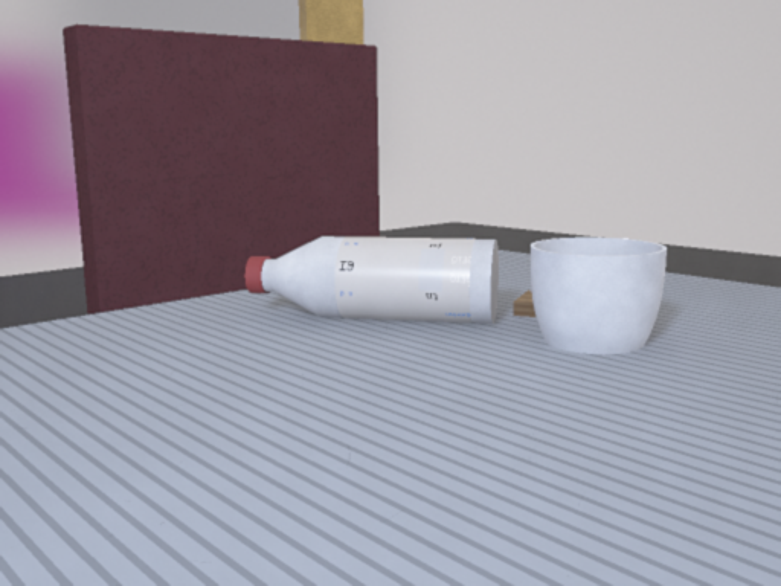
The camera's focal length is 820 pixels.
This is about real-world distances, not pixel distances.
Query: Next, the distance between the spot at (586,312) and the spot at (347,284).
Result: Around 180 mm.
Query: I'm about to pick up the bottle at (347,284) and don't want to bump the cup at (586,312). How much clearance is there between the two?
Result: Around 30 mm.
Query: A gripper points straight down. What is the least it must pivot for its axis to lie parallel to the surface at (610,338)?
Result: Around 19°.
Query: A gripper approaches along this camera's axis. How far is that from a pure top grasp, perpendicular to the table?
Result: Around 79°.
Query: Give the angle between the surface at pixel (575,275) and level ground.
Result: Around 89°.
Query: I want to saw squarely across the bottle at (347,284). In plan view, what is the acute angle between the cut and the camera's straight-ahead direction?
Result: Around 13°.
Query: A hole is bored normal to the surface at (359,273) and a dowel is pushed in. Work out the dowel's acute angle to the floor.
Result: Around 16°.
